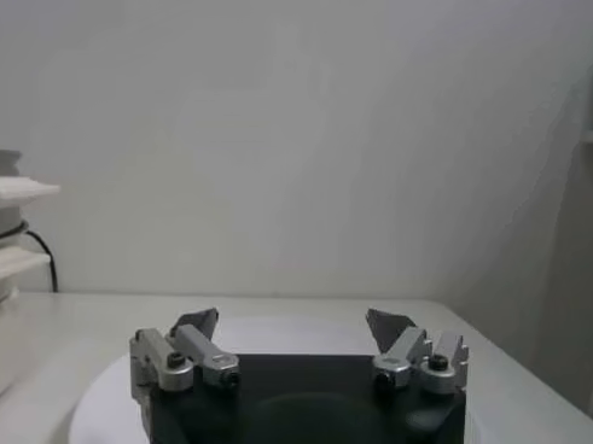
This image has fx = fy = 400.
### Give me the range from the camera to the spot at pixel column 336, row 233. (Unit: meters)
That's 0.655 meters.

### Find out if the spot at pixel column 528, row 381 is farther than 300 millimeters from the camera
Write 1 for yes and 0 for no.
1

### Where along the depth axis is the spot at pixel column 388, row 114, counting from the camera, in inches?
Somewhere near 25.0 inches.

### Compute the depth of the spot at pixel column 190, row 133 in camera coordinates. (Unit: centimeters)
Around 61.1 centimeters.

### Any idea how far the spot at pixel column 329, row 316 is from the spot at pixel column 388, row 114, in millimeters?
Looks like 329 millimeters.

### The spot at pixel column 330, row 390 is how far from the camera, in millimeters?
Depth: 142 millimeters.

